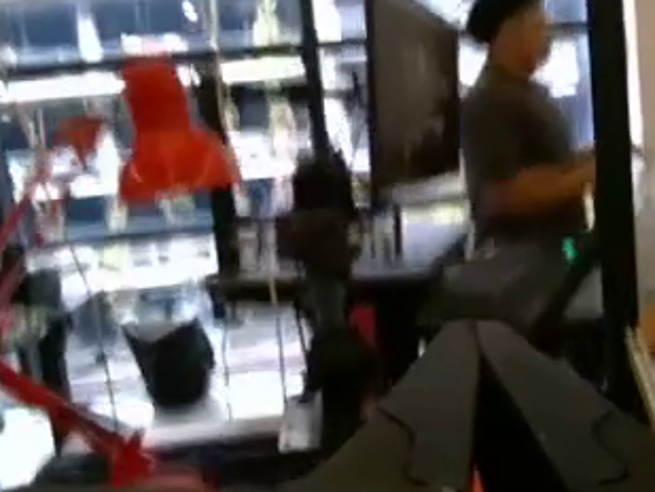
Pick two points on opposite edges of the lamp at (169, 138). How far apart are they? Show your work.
True span ≈ 12.9 cm
Endpoints: (154, 60), (180, 191)
Span in the image = √((180 - 154)² + (191 - 60)²) = 134 px
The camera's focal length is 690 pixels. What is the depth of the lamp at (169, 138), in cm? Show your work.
Distance from the camera = focal length × true span / span in the image = 690 × 12.9 / 134 = 66.4 cm
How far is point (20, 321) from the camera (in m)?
2.019
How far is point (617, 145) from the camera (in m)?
0.830
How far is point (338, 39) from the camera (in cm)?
346.1
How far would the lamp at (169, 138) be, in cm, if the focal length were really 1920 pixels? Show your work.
Distance from the camera = focal length × true span / span in the image = 1920 × 12.9 / 134 = 184.8 cm
